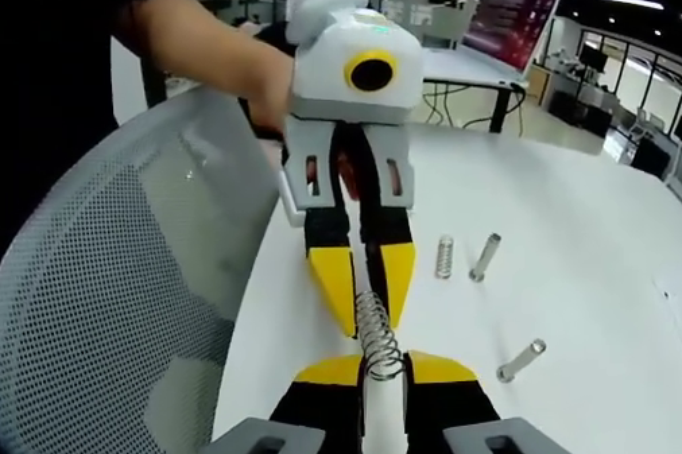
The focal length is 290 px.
(1) Quick one: is the spring at column 383, row 357 under 3 centimeters wide?
Solution: yes
(2) Need depth of the spring at column 383, row 357 from the camera. Round it.
Solution: 12 centimeters from the camera.
